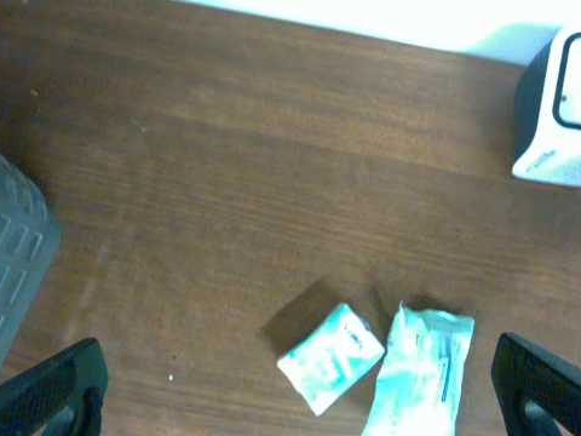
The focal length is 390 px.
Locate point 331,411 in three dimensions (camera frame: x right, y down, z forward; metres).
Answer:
(0.035, 0.164, 0.332)

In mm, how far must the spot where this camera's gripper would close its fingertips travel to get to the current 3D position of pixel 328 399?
243

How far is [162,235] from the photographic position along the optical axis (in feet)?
1.234

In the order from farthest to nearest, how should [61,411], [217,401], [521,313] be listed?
[521,313] > [217,401] > [61,411]

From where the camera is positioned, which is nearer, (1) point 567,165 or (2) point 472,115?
(1) point 567,165

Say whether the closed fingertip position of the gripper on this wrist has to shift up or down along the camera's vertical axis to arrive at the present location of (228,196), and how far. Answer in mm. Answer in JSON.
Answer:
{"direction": "up", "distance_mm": 55}

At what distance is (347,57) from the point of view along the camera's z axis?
440mm

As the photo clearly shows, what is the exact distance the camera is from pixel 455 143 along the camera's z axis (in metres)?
0.409

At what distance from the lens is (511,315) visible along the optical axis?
0.357 m

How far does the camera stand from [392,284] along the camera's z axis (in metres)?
0.364

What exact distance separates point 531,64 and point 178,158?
0.368 metres

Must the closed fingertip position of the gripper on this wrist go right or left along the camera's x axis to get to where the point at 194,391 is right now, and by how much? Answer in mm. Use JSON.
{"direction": "left", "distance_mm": 84}

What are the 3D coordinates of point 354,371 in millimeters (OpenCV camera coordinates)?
(52, 124, 316)

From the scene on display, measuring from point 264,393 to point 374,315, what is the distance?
0.118 m

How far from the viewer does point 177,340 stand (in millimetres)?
347

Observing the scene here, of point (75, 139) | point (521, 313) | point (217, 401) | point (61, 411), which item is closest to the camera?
point (61, 411)

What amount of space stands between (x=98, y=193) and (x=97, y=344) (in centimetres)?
33.2

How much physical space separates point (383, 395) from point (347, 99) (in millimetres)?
292

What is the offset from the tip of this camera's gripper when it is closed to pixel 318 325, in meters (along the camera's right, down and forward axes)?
(0.024, 0.062, 0.258)

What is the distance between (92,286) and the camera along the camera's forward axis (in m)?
0.361

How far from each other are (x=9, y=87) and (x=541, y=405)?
1.711 ft

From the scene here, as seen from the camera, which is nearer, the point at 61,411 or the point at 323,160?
the point at 61,411

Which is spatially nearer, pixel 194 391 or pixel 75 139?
pixel 194 391

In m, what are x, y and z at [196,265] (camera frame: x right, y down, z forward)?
(-0.087, 0.044, 0.368)

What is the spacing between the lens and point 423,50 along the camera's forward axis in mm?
444

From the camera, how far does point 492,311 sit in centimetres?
35.8

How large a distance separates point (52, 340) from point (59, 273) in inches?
2.35
